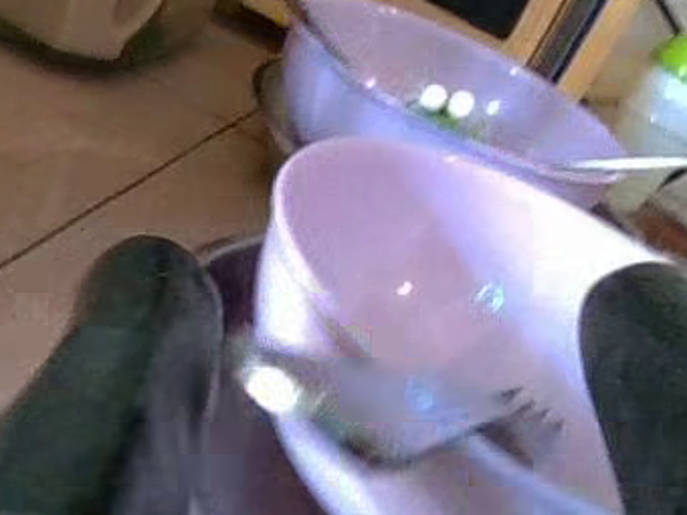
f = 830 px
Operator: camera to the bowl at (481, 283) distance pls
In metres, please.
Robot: 0.235 m
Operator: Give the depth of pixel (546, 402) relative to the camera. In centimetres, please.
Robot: 22.6 cm
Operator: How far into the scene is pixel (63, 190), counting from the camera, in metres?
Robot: 0.266 m
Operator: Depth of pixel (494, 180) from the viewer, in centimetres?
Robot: 23.9 cm
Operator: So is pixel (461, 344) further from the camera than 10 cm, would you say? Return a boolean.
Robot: true
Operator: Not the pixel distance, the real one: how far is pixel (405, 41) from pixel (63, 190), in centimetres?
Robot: 17.3 cm
